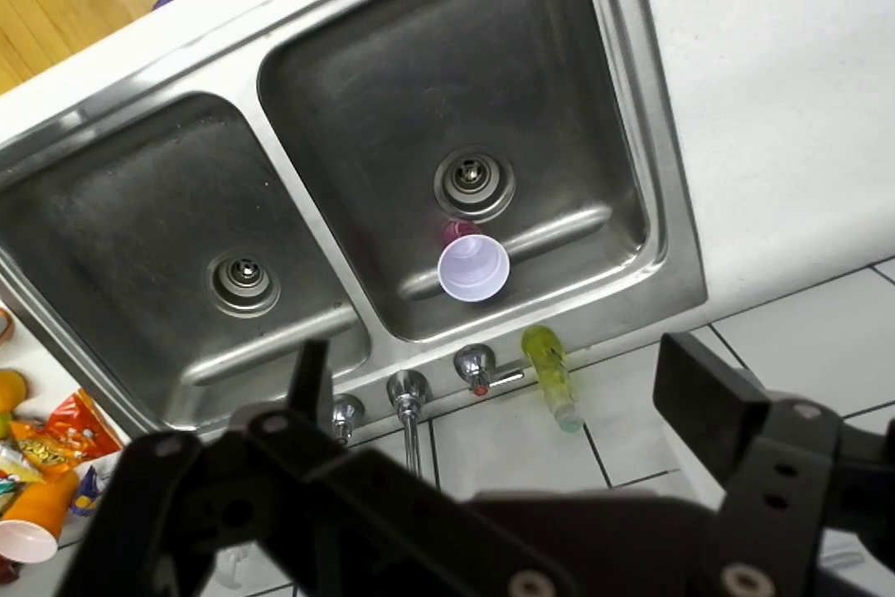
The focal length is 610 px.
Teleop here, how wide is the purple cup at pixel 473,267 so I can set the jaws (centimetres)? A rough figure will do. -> 9
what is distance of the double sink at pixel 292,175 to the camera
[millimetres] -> 687
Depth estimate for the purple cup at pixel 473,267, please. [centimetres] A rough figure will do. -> 80
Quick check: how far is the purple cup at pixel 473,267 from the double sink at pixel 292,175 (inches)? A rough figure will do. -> 11
